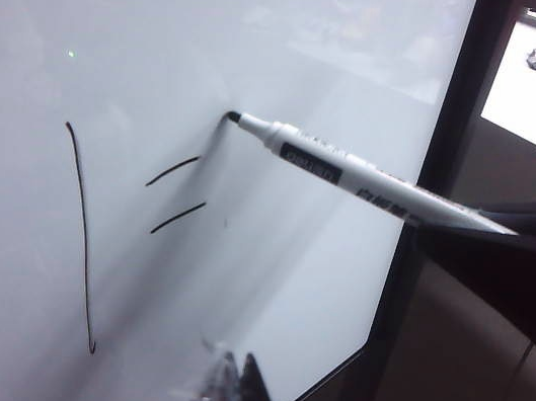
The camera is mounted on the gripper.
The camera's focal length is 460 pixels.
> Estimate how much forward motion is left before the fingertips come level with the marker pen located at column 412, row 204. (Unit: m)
In the pointing direction, the distance still to close between the jaws and the marker pen located at column 412, row 204 is 0.091 m.
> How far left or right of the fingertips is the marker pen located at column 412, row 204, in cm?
The sideways correction needed to align the end effector with the marker pen located at column 412, row 204 is 6.0 cm right.
